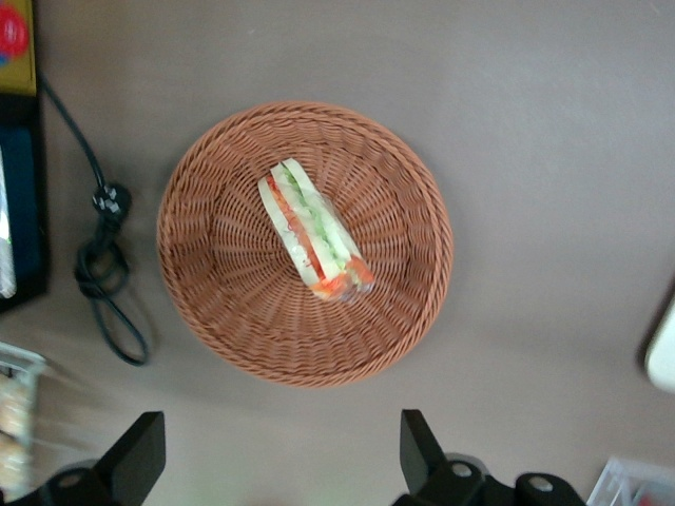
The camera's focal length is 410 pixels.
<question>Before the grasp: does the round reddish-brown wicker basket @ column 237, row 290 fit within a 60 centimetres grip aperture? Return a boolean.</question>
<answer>True</answer>
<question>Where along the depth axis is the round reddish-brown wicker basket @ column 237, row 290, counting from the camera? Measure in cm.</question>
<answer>46.1</answer>
